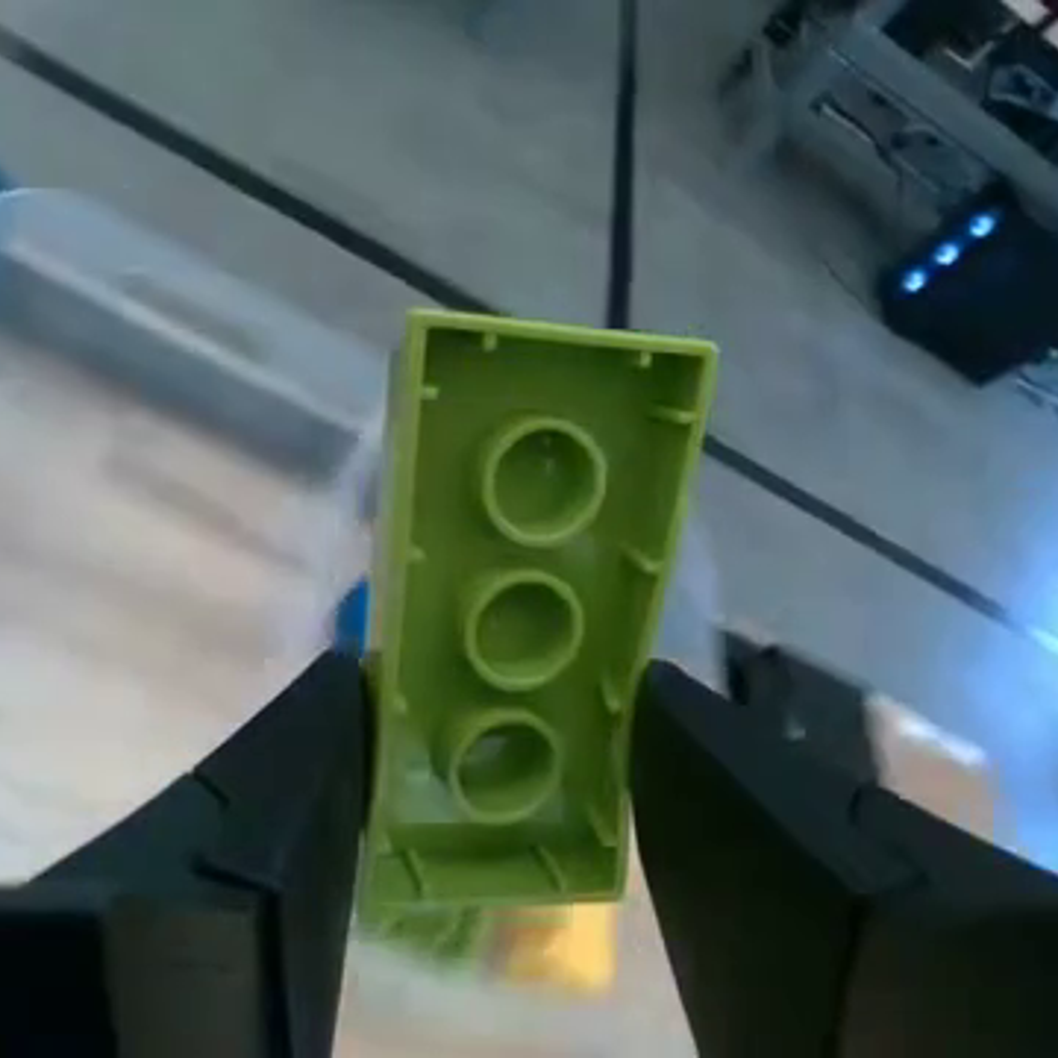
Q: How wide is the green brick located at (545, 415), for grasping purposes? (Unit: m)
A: Something like 0.031 m.
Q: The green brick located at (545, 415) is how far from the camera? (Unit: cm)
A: 10.0 cm or so.
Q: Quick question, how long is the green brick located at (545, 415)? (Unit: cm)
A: It's about 6.4 cm long.
